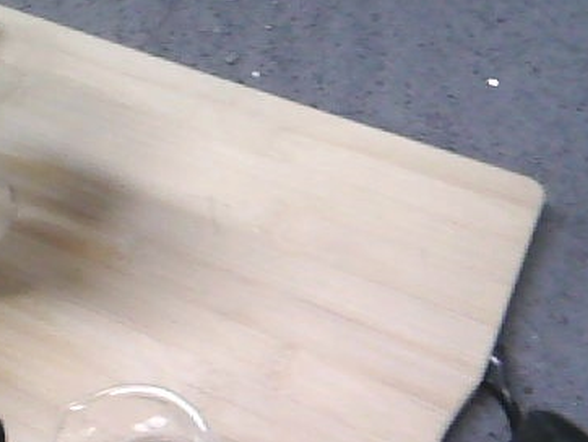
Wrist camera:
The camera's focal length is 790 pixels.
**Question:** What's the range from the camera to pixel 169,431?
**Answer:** approx. 0.281 m

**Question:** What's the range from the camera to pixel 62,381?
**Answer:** approx. 0.294 m

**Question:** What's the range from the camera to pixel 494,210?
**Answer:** approx. 0.336 m

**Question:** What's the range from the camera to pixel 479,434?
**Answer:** approx. 0.298 m

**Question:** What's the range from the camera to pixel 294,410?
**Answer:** approx. 0.286 m

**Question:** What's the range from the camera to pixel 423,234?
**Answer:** approx. 0.330 m

